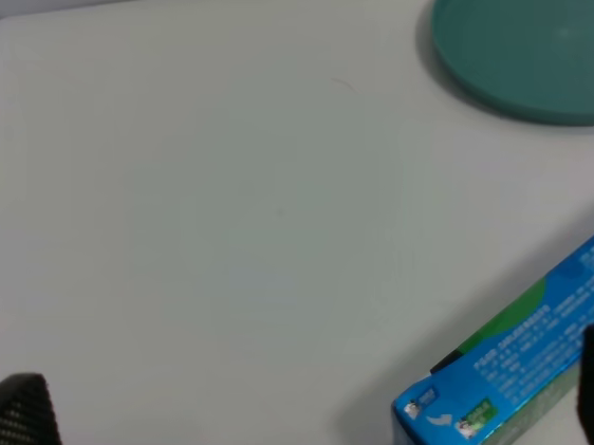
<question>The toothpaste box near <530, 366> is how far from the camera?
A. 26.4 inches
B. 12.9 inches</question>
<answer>B</answer>
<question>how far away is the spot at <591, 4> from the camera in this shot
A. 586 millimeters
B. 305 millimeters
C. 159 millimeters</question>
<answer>A</answer>
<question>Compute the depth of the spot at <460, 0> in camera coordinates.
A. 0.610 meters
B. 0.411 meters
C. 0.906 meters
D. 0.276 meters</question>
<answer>A</answer>
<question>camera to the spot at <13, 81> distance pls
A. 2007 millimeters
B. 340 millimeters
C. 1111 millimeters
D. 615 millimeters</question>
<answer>D</answer>
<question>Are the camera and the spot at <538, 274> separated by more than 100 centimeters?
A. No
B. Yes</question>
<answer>A</answer>
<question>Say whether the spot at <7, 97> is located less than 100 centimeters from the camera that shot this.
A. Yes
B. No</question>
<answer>A</answer>
